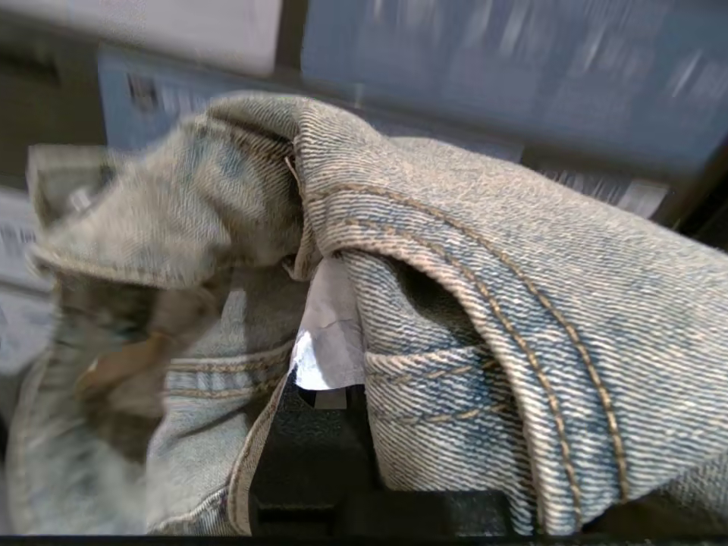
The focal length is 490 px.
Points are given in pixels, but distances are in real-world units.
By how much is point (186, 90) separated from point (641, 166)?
303mm

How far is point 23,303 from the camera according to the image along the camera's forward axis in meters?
0.456

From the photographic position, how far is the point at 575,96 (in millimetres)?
307

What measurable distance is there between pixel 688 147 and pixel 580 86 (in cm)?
9.2

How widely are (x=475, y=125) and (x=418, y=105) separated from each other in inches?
1.54

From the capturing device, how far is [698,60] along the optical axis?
29.5 centimetres

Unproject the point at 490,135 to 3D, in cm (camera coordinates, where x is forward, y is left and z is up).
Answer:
(32.3, -8.1, 8.8)

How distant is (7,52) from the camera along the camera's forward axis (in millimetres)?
298

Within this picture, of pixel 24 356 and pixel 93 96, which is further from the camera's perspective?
pixel 24 356

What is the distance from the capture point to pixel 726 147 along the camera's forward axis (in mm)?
333

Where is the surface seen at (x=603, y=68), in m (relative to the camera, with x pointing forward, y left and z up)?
(0.297, -0.140, 0.120)

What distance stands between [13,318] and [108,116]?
273 millimetres

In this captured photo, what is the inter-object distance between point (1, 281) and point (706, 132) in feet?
1.872

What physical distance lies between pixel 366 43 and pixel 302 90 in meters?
0.048

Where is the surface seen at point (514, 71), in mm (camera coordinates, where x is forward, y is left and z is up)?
(296, -88, 118)

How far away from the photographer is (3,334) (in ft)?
1.604

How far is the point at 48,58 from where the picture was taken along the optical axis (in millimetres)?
299

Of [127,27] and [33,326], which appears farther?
[33,326]

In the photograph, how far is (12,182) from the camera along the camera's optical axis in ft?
1.193

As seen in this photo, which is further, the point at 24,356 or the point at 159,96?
the point at 24,356

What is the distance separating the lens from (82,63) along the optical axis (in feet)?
0.982
